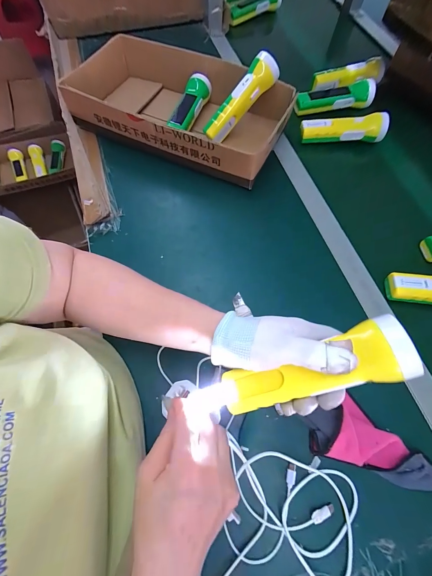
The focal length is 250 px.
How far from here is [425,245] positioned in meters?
0.441

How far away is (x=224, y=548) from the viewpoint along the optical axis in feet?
0.947

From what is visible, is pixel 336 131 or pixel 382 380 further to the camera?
pixel 336 131

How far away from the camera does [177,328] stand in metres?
0.262

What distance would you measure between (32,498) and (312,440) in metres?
0.298

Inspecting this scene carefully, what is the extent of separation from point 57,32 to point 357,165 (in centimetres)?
85.2

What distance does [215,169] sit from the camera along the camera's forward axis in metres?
0.474

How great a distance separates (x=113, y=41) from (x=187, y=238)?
1.638ft

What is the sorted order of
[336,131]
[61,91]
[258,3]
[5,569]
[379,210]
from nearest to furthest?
[5,569] < [61,91] < [336,131] < [379,210] < [258,3]

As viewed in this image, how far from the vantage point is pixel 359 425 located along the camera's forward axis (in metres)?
0.318

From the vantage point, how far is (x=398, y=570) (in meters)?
0.281

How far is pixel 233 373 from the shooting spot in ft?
0.848

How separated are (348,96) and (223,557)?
839 mm

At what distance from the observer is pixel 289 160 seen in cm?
51.7

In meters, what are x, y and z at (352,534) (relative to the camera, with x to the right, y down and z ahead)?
(0.156, 0.283, 0.292)

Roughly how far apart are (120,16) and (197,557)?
1091 millimetres

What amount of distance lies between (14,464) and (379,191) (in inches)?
31.74

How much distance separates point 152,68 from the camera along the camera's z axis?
1.960 feet

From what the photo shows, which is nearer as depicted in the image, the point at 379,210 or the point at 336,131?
the point at 336,131

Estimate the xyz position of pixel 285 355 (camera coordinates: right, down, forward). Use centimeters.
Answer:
(5.9, 5.7, 21.6)

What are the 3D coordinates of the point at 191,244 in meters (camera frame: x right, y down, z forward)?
(-0.043, -0.077, 0.446)

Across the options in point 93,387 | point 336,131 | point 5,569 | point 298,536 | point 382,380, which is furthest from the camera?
point 336,131

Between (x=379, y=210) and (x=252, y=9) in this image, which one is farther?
(x=252, y=9)
